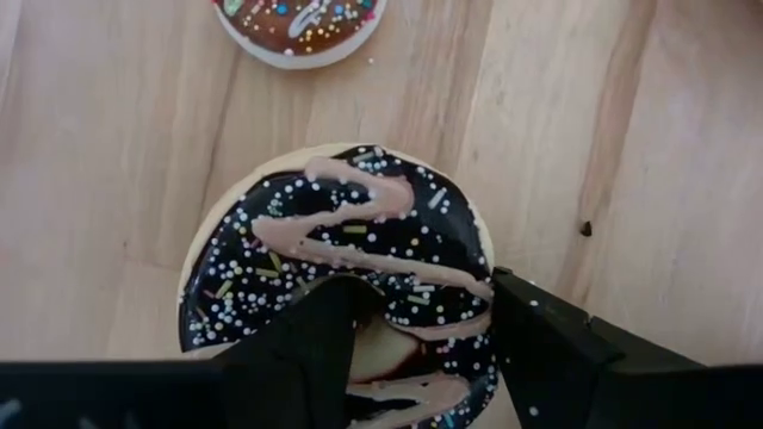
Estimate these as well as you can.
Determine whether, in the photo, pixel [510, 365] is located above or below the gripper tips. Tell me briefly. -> In the photo, pixel [510, 365] is below the gripper tips.
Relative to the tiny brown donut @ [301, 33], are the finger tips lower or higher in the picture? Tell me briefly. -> The finger tips are lower in the picture.
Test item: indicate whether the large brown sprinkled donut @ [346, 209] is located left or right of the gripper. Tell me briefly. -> Left, I think.
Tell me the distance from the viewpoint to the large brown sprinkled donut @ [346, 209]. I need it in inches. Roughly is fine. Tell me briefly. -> Around 3 inches.
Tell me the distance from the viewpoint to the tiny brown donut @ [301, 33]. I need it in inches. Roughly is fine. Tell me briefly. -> That's 4 inches.
